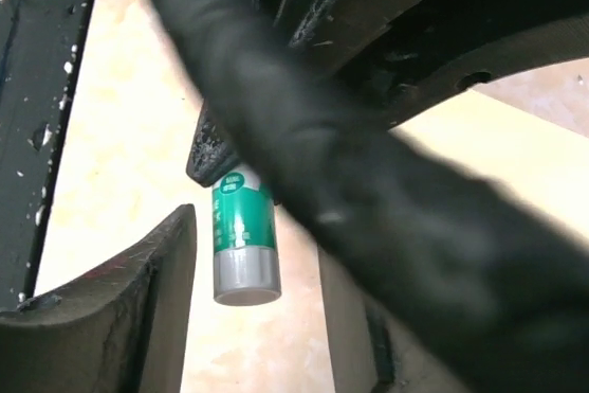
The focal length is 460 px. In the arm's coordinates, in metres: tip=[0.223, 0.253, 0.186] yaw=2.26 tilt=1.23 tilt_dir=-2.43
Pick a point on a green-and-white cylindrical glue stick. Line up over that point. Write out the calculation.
Green-and-white cylindrical glue stick: pixel (245, 255)
Spot straight below the gripper: (257, 215)
Gap right in the picture ≈ -0.003 m
Gap up in the picture ≈ -0.016 m
Picture right, in the arm's axes = (cos(yaw), sin(yaw)) = (cos(2.26), sin(2.26)) = (-0.636, 0.772)
Picture up, in the arm's axes = (-sin(yaw), cos(yaw)) = (-0.772, -0.636)
Move = gap right * picture right + gap up * picture up = -0.003 * (-0.636, 0.772) + (-0.016) * (-0.772, -0.636) = (0.014, 0.008) m
Target = tip + move = (0.223, 0.253) + (0.014, 0.008) = (0.237, 0.261) m
Distance to move = sqrt(0.014^2 + 0.008^2) = 0.016 m
Lined up to begin with (within 0.02 m)? 0.016 < 0.02, so yes
